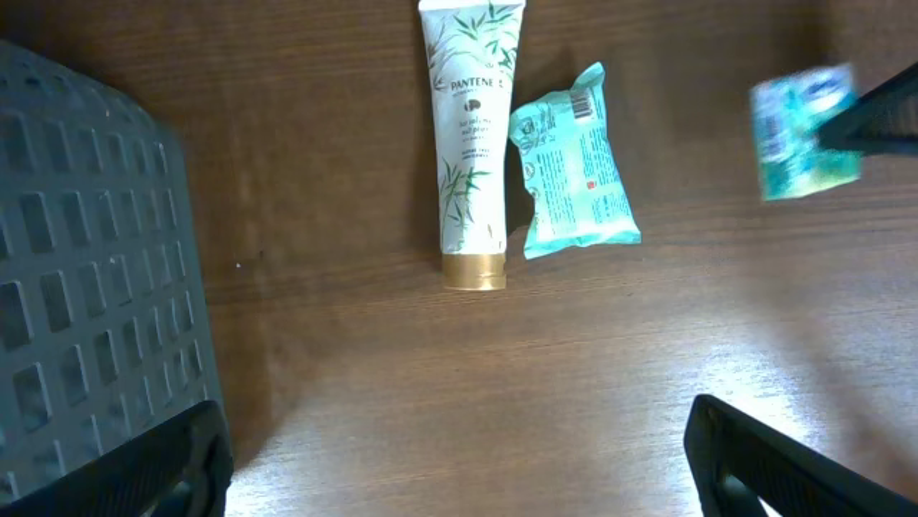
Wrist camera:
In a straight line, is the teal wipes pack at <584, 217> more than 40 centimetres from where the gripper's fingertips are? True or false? False
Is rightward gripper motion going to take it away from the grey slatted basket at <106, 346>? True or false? True
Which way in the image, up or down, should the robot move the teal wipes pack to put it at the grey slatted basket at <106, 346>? down
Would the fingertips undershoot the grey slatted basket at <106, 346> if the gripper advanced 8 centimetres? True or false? True
